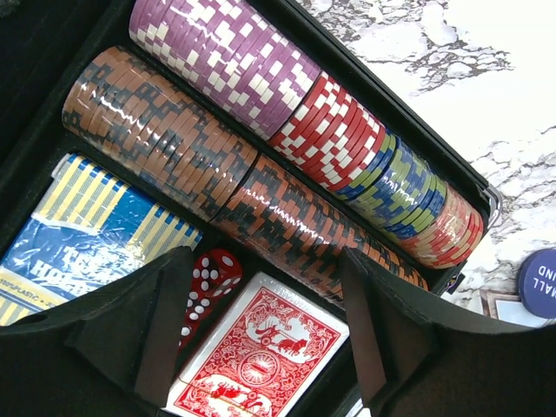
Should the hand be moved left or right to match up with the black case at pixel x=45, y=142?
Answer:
left
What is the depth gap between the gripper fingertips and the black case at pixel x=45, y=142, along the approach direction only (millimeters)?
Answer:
23mm
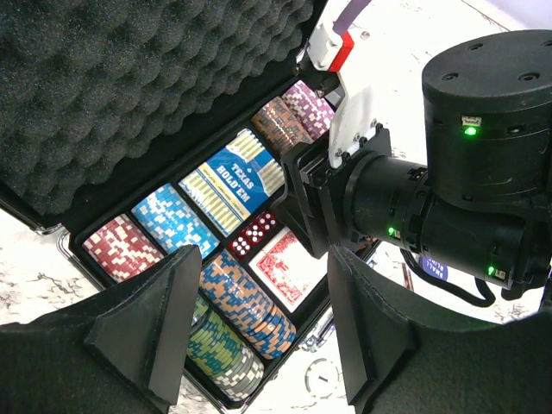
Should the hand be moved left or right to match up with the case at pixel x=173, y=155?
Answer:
left
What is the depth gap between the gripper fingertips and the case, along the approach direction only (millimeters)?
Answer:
140mm
